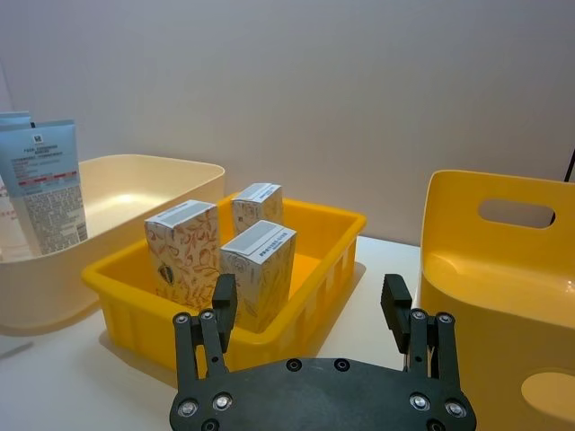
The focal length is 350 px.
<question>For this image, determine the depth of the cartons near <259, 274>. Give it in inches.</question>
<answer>9.8 inches.</answer>
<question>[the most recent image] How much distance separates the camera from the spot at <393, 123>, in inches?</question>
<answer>17.9 inches.</answer>
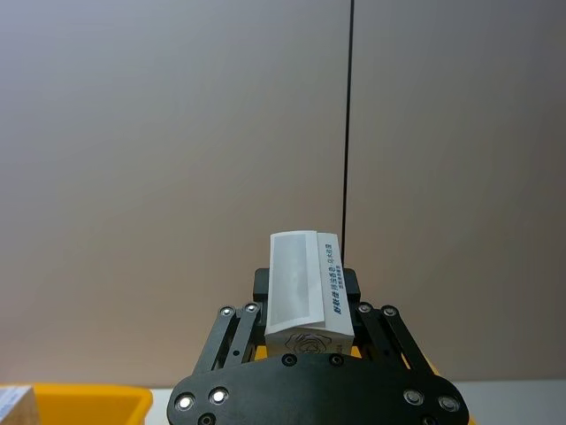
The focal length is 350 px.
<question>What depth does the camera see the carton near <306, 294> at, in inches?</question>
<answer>5.8 inches.</answer>
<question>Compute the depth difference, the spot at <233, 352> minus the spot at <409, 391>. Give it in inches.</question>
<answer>0.9 inches.</answer>
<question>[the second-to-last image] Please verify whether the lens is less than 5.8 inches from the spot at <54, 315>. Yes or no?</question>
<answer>No.</answer>
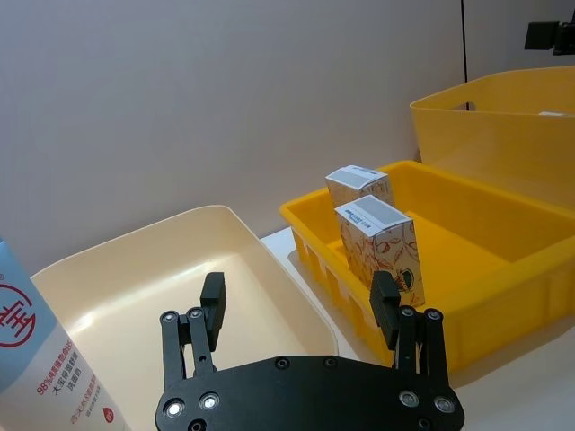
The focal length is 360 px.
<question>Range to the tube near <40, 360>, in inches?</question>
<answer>8.0 inches.</answer>
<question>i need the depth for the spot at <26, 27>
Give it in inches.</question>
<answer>13.7 inches.</answer>
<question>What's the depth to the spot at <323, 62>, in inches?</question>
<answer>18.5 inches.</answer>
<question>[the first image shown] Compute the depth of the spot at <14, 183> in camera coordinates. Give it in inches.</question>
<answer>12.8 inches.</answer>
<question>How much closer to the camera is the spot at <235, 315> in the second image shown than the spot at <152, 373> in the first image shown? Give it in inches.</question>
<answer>5.3 inches.</answer>
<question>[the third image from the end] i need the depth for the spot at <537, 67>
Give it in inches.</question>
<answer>15.0 inches.</answer>
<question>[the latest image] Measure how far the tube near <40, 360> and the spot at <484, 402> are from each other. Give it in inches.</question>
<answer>10.8 inches.</answer>
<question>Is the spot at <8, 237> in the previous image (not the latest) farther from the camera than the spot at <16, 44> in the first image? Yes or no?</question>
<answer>No.</answer>
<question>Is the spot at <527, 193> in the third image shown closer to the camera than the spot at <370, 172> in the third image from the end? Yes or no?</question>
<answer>Yes.</answer>
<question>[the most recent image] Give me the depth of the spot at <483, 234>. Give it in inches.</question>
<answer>13.6 inches.</answer>
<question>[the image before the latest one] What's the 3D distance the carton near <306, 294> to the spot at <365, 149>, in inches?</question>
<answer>11.8 inches.</answer>
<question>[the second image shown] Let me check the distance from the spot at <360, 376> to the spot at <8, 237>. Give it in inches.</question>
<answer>18.2 inches.</answer>
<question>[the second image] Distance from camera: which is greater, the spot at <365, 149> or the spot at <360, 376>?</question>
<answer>The spot at <365, 149>.</answer>
